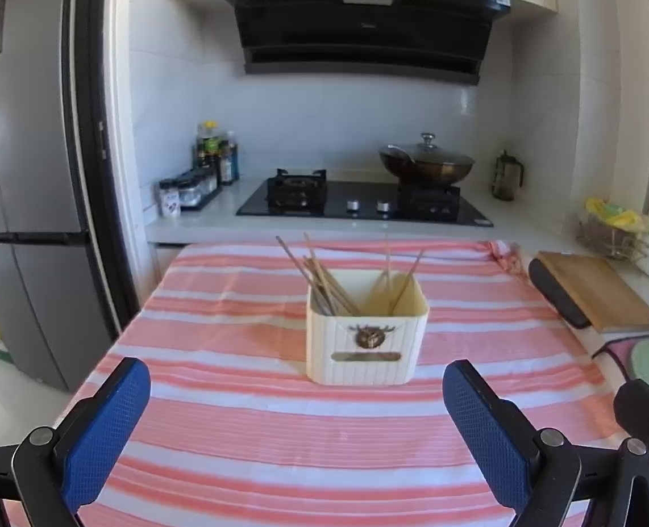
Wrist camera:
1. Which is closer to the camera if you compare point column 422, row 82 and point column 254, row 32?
Point column 254, row 32.
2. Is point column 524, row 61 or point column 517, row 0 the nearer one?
Point column 517, row 0.
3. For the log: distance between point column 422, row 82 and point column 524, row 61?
444 mm.
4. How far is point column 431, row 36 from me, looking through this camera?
1002 mm.
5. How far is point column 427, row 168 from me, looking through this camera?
977 mm.
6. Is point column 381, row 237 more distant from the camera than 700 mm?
Yes.
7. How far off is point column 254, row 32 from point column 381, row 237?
839 mm.
